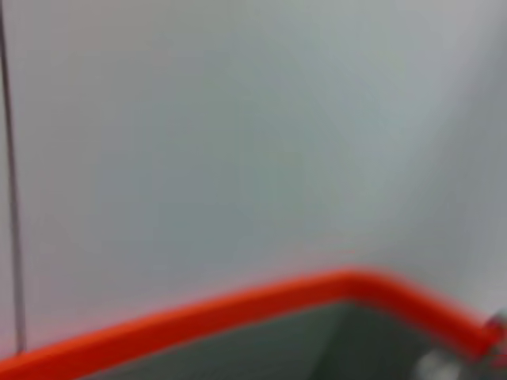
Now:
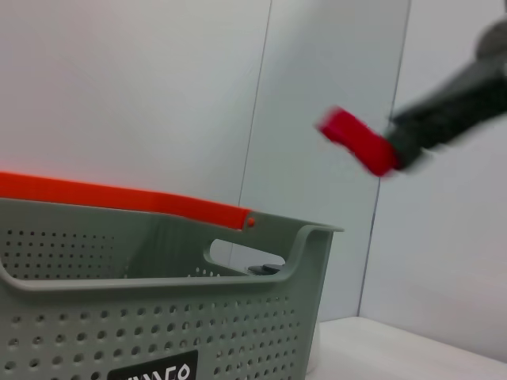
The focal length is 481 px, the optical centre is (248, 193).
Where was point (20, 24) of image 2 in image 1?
[162, 118]
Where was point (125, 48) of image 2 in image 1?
[298, 102]
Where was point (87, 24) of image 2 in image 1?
[249, 86]
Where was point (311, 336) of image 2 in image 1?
out of view
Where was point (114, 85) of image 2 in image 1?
[283, 156]
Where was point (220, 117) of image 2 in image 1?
[412, 149]
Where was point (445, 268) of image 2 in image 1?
out of view
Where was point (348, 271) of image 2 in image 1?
out of view
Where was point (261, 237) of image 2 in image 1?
out of view
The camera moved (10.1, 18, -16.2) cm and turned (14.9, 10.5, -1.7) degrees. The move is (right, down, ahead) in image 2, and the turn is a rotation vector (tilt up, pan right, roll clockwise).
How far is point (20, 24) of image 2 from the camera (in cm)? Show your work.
In image 1: (162, 118)
Lens distortion: small
Without the rotation = (162, 118) rotated by (-14.9, -10.5, 1.7) degrees = (68, 240)
Parallax in y = 240 − 24 = 216 px
Pixels from centre = 240 − 193 = 47 px
Depth = (focal length × move down − pixels from centre × move ahead) ÷ parallax = (481 × 18 − 47 × (-16.2)) ÷ 216 = (8658 − (-761.4)) ÷ 216 = 9419.4 ÷ 216 = 43.6 cm
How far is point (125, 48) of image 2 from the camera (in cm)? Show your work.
In image 1: (298, 102)
Lens distortion: small
Without the rotation = (298, 102) rotated by (-14.9, -10.5, 1.7) degrees = (210, 229)
Parallax in y = 229 − 48 = 181 px
Pixels from centre = 229 − 193 = 36 px
Depth = (focal length × move down − pixels from centre × move ahead) ÷ parallax = (481 × 18 − 36 × (-16.2)) ÷ 181 = (8658 − (-583.2)) ÷ 181 = 9241.2 ÷ 181 = 51.1 cm
